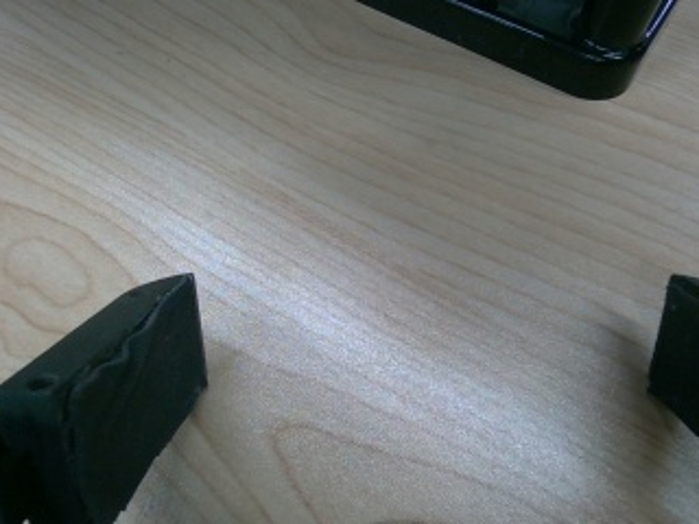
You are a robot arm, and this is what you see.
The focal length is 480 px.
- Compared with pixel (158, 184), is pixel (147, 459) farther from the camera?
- no
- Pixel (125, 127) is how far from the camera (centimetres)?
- 13.2 cm
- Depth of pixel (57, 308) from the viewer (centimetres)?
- 10.8 cm
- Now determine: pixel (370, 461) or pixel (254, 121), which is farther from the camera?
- pixel (254, 121)
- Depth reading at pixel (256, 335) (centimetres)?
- 10.2 cm
